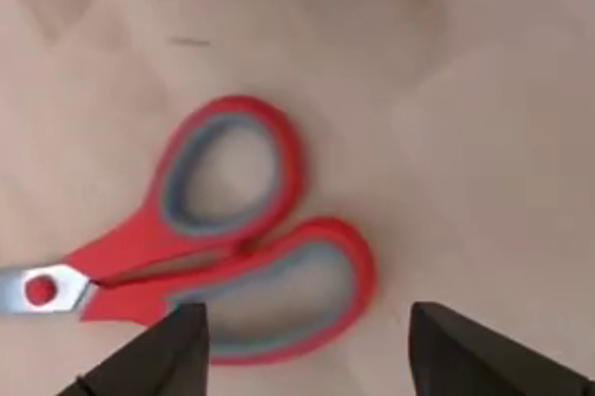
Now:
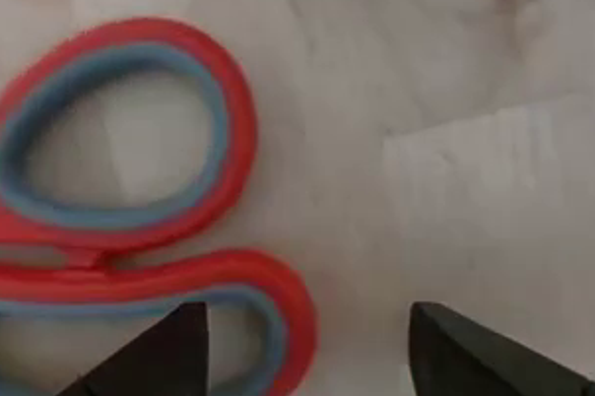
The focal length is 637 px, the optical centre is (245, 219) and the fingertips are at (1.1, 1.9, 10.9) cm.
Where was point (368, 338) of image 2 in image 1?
[420, 247]
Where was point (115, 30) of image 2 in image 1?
[200, 113]
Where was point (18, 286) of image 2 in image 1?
[200, 277]
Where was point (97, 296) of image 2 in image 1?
[245, 267]
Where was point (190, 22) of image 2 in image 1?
[238, 92]
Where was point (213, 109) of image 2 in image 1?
[266, 138]
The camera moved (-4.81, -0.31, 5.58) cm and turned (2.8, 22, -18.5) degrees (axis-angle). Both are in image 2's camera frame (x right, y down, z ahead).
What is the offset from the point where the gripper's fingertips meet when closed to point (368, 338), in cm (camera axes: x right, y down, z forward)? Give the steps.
Match in image 1: (420, 247)
Lens distortion: small
With the camera's turn undone = (420, 247) rotated by (-2.8, -22, 18.5) degrees = (153, 291)
Parallax in x = 153 - 368 = -215 px
Pixels from centre = 153 - 245 = -92 px
Depth = (focal length * move right - pixels from centre * move ahead) / parallax = (637 * (-4.81) - (-92) * 5.58) / (-215) = (-3063.97 - (-513.36)) / (-215) = -2550.61 / (-215) = 11.9 cm
Right of the camera = (x - centre x) * depth / focal length = (368 - 245) * 11.9 / 637 = 2.3 cm
Down from the camera = (y - centre y) * depth / focal length = (338 - 219) * 11.9 / 637 = 2.2 cm
Offset = (right, down, depth) - fingertips = (2.3, 2.2, 11.9) - (1.1, 1.9, 10.9) = (1.2, 0.3, 1.0) cm
If I closed now, would that point be between the fingertips? maybe
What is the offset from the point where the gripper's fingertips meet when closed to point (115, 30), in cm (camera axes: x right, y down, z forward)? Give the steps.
Match in image 1: (200, 113)
Lens distortion: small
With the camera's turn undone = (200, 113) rotated by (-2.8, -22, 18.5) degrees = (-24, 84)
Parallax in x = -24 - 115 = -139 px
Pixels from centre = -24 - 245 = -269 px
Depth = (focal length * move right - pixels from centre * move ahead) / parallax = (637 * (-4.81) - (-269) * 5.58) / (-139) = (-3063.97 - (-1501.02)) / (-139) = -1562.95 / (-139) = 11.2 cm
Right of the camera = (x - centre x) * depth / focal length = (115 - 245) * 11.2 / 637 = -2.3 cm
Down from the camera = (y - centre y) * depth / focal length = (30 - 219) * 11.2 / 637 = -3.3 cm
Offset = (right, down, depth) - fingertips = (-2.3, -3.3, 11.2) - (1.1, 1.9, 10.9) = (-3.4, -5.2, 0.3) cm
If I closed now, would that point be between the fingertips? no
